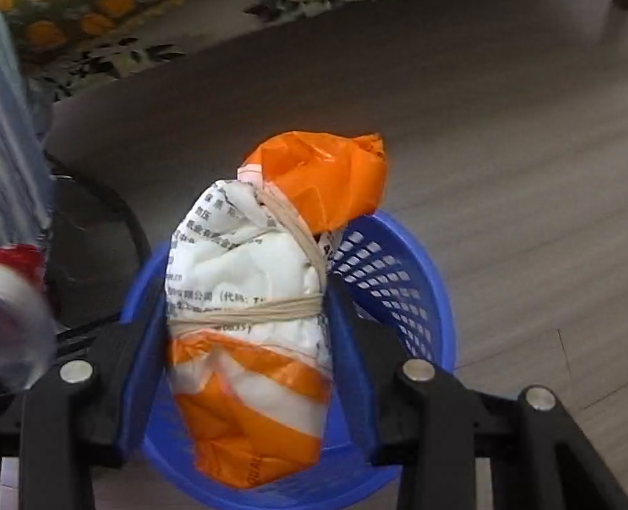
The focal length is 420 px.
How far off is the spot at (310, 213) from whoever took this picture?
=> 111 millimetres
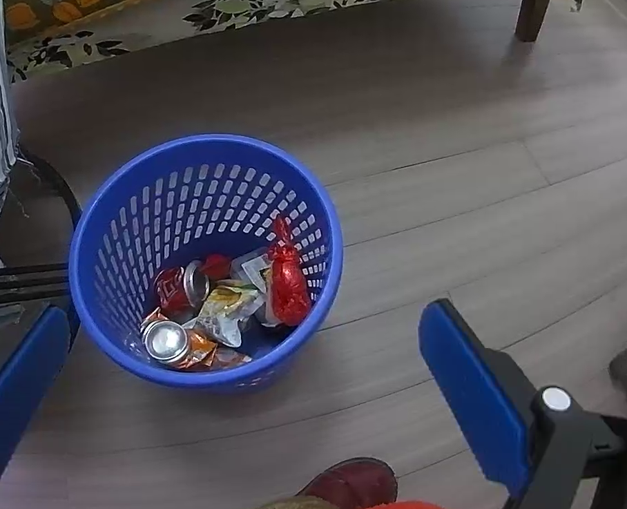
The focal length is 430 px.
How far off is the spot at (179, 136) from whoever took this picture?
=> 741 millimetres
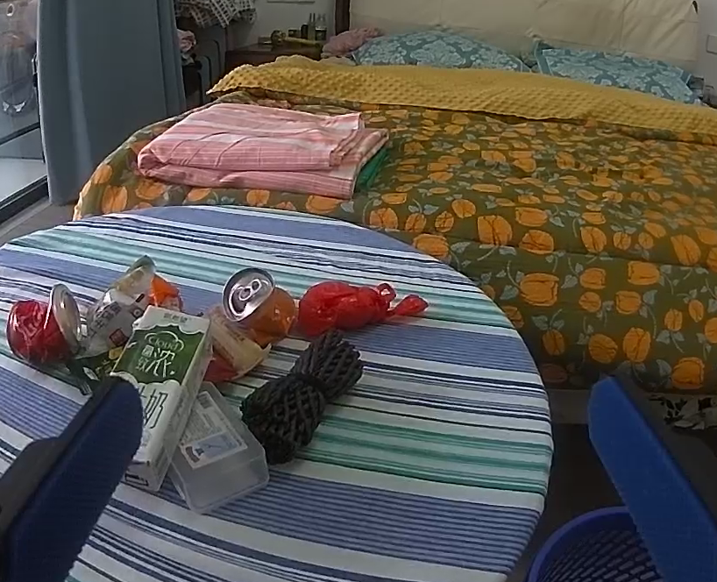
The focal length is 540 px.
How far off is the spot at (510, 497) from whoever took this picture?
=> 344 millimetres
